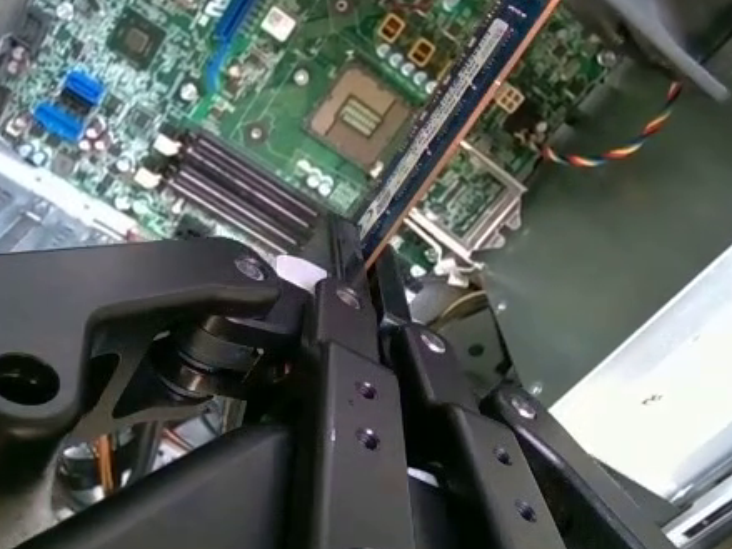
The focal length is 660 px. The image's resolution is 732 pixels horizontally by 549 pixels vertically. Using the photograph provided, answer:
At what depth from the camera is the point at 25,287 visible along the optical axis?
76mm

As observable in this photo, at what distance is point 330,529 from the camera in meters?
0.065

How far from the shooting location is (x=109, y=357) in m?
0.088

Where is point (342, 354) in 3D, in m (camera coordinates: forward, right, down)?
(0.099, -0.004, 0.012)

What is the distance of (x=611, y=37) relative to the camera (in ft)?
0.842

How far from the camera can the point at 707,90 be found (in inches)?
7.58

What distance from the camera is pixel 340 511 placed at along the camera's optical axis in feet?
0.225

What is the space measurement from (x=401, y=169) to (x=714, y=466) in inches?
8.20

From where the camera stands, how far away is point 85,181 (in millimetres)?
344

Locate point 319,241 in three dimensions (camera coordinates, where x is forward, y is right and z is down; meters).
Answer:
(0.144, -0.010, -0.007)

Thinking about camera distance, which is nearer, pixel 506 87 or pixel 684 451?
pixel 684 451

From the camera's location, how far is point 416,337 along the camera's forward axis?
126mm

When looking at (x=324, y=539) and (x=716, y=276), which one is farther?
(x=716, y=276)

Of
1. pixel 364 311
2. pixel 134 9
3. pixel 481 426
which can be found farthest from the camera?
pixel 134 9

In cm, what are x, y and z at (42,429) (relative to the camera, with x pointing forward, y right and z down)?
(6.2, -3.2, 1.5)

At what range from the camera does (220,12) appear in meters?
0.308

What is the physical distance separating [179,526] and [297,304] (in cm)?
5.7

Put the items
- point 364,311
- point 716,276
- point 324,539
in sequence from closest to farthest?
1. point 324,539
2. point 364,311
3. point 716,276

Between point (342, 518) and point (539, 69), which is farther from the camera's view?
point (539, 69)

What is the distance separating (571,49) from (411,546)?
0.999 ft

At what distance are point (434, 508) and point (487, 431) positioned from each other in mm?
16

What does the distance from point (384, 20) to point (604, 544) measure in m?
0.269

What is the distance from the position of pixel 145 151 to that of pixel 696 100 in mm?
256
